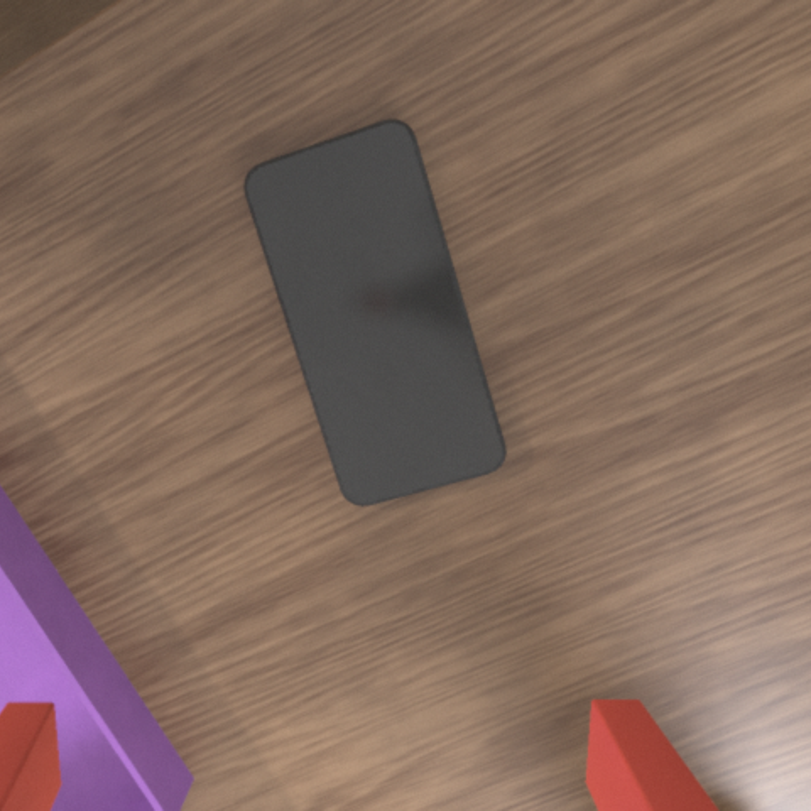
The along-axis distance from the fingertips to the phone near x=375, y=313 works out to 29 cm.
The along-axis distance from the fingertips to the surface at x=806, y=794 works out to 26 cm.
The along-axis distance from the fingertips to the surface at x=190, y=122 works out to 31 cm.
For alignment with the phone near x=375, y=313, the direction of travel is right.
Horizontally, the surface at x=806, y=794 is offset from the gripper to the right.
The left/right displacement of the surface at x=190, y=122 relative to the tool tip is 6 cm to the left.
